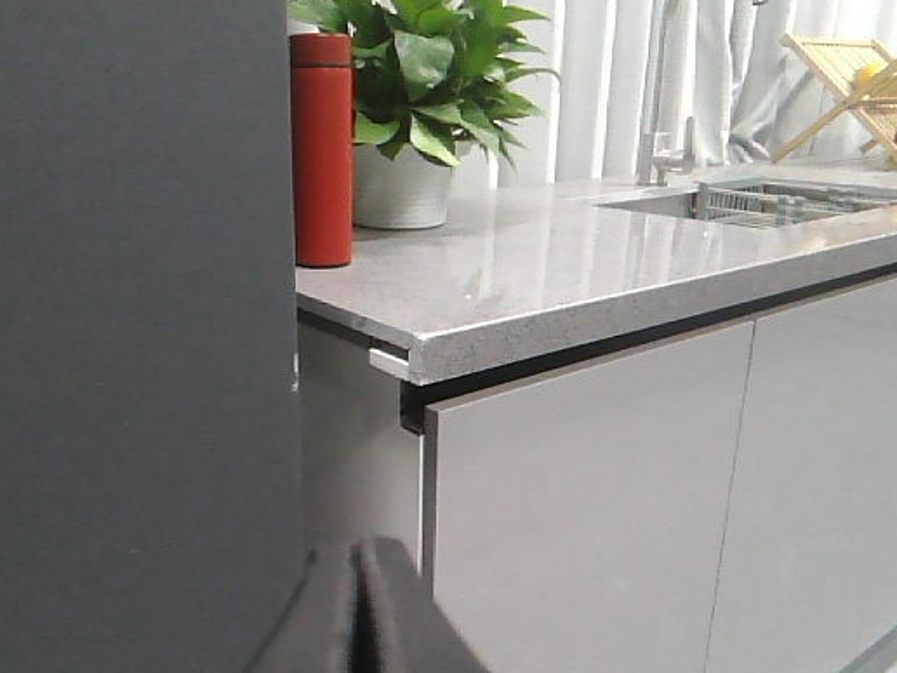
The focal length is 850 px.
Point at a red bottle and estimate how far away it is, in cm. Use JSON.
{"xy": [322, 146], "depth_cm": 88.9}
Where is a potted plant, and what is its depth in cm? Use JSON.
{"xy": [414, 86], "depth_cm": 102.3}
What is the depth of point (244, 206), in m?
0.472
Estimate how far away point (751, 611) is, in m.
1.172
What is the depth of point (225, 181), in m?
0.460
